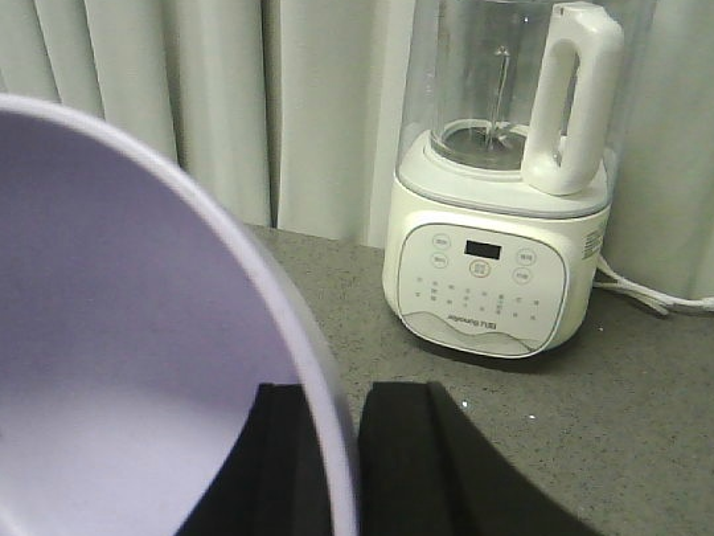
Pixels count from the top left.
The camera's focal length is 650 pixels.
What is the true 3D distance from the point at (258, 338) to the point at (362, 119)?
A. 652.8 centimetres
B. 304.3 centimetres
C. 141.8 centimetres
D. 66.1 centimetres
D.
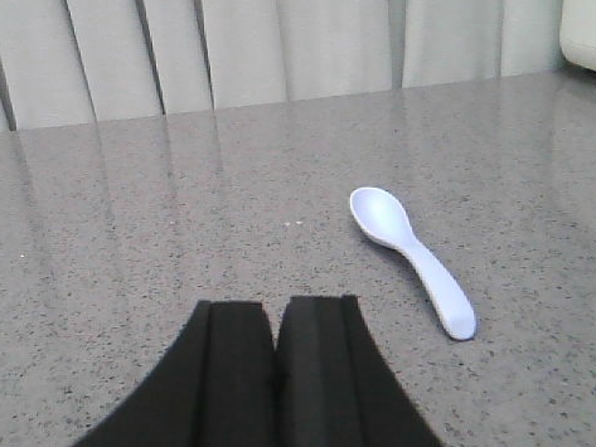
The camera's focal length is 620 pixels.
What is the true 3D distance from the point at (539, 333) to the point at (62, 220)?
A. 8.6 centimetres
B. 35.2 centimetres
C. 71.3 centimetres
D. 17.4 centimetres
B.
